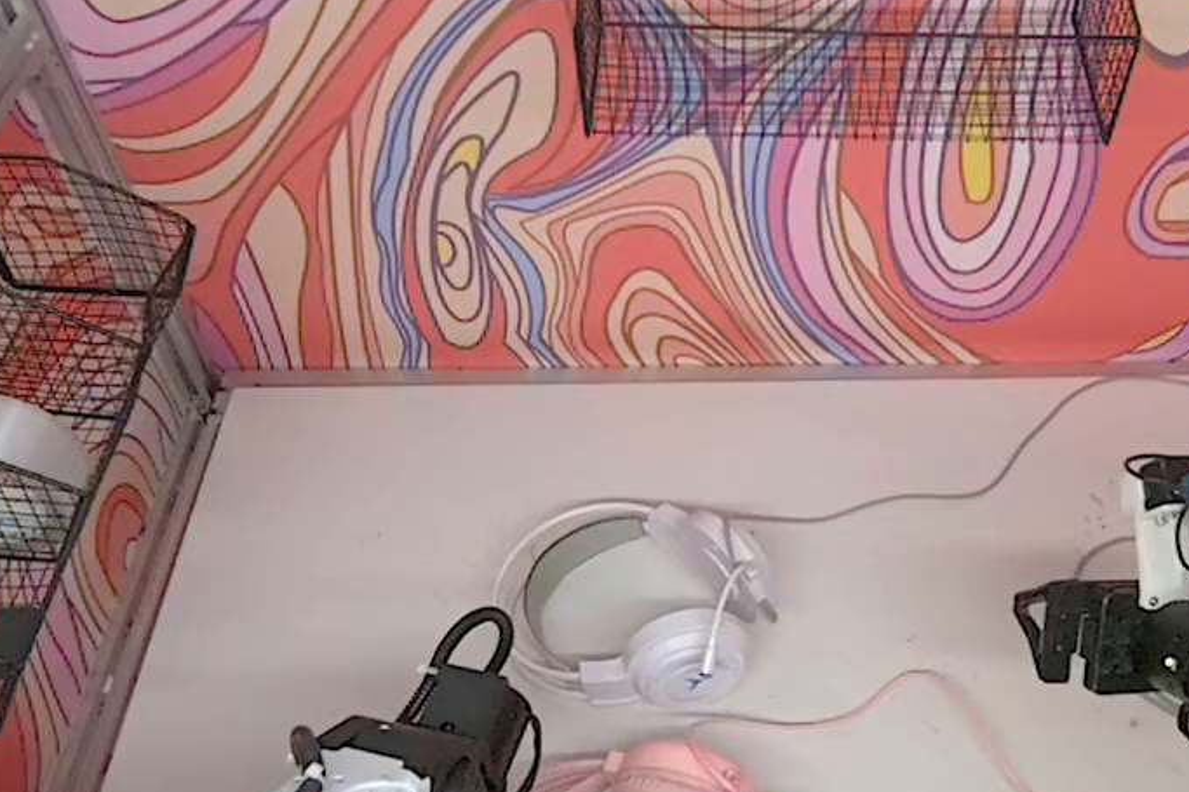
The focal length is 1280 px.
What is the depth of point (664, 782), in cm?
85.9
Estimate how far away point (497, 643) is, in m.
0.85
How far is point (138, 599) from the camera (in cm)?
111.5
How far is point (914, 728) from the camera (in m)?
0.99
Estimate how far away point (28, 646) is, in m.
0.73
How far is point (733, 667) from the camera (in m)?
0.96
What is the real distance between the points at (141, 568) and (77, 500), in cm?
44.9
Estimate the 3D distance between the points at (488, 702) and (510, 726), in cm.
3.1
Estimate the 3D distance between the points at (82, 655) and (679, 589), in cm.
50.1
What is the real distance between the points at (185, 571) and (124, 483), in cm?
12.2
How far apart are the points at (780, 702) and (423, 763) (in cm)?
41.3
